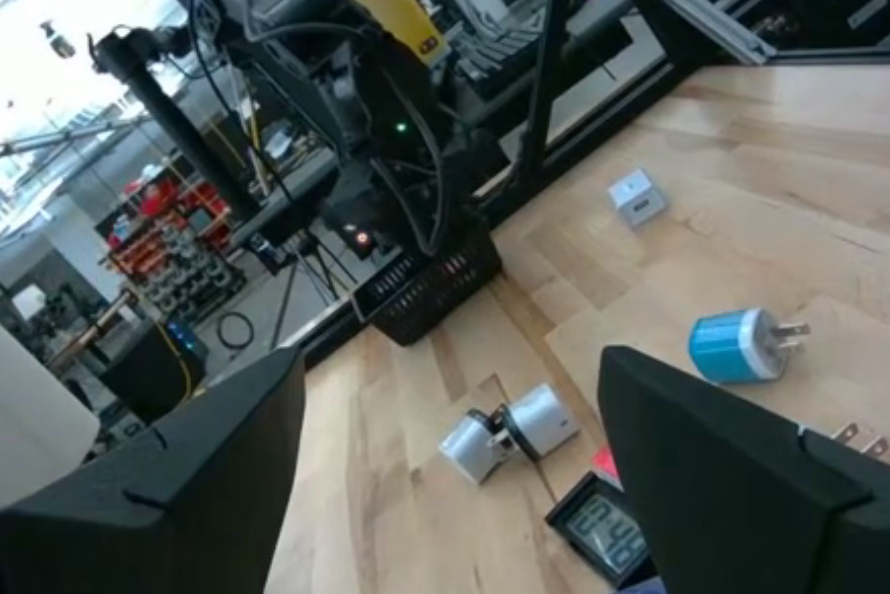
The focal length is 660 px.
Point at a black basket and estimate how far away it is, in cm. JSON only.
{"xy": [418, 288], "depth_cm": 61.5}
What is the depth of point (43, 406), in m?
0.366
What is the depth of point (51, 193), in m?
3.907
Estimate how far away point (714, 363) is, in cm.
32.3
